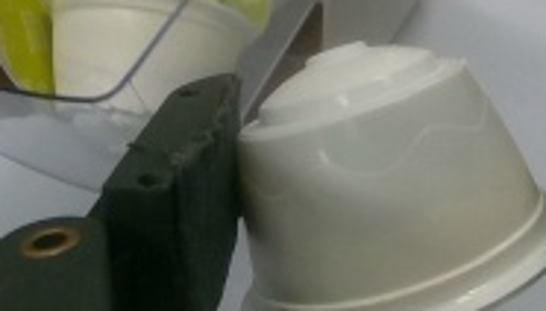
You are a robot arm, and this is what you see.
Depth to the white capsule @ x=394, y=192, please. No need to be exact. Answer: Roughly 0.08 m
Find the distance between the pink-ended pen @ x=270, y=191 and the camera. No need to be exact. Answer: I can't spot any pink-ended pen.
